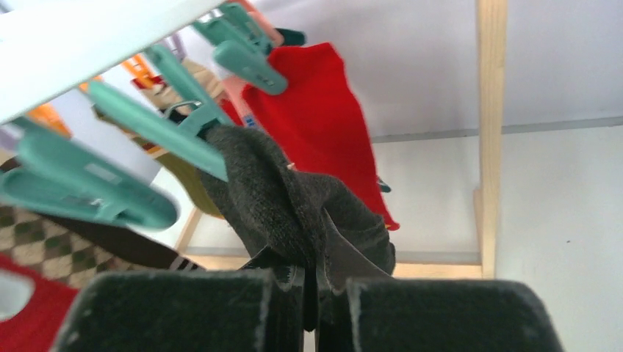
The estimated depth of the spot at x=591, y=182 from the camera is 17.6 inches.
The distance from the camera to the spot at x=488, y=237 is 12.8 inches.
Of the spot at x=325, y=17 and the spot at x=394, y=136, the one in front from the camera's view is the spot at x=325, y=17.
The spot at x=583, y=69 lies at roughly 18.3 inches from the camera.
Measured from the camera, the spot at x=257, y=189 is 4.0 inches away.
Seen from the camera, the spot at x=324, y=267 lies at a depth of 3.1 inches.
Between the spot at x=394, y=136 and the spot at x=325, y=17, the distance is 10.7 inches.
